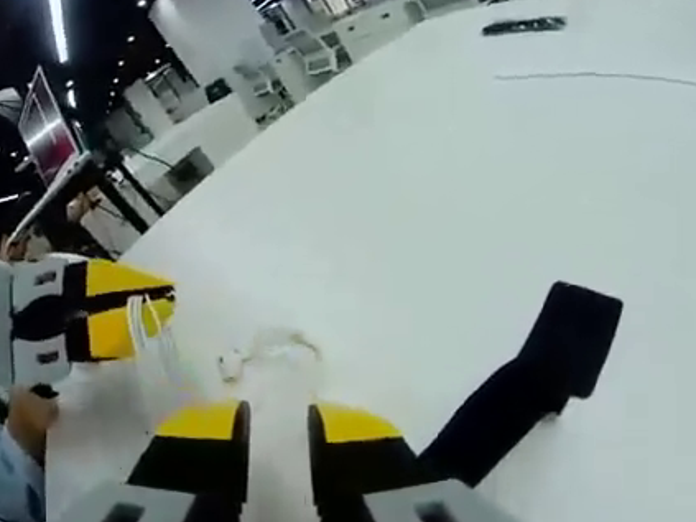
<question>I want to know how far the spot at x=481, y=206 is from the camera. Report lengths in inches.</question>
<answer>Looks like 10.6 inches.</answer>
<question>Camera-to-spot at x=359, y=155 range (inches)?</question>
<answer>Roughly 17.3 inches from the viewpoint.</answer>
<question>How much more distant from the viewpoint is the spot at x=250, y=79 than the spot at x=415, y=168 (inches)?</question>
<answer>Estimated 147.0 inches.</answer>
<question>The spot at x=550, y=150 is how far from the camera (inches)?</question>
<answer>The spot at x=550, y=150 sits about 10.8 inches away.</answer>
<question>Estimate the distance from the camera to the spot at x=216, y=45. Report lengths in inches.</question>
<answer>About 146.3 inches.</answer>
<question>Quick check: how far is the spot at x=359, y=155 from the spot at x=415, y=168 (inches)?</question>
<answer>Just about 4.3 inches.</answer>
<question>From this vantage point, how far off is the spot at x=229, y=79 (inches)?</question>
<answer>About 158.5 inches from the camera.</answer>
